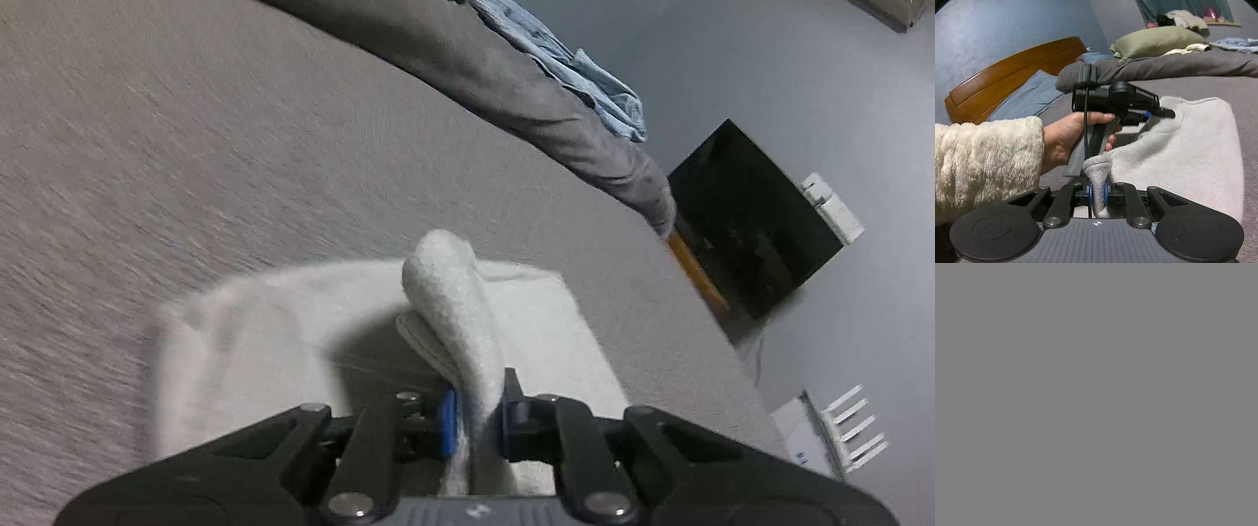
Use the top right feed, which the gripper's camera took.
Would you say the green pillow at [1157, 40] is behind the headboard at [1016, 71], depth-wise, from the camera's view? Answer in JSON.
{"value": false}
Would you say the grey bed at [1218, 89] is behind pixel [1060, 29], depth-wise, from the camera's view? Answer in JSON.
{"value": false}
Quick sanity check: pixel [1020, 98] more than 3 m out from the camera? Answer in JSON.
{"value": false}
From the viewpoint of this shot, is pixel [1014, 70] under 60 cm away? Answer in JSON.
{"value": false}
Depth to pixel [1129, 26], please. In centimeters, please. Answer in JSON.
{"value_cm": 212.1}
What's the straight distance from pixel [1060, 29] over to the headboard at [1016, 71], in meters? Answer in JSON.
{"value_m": 1.205}
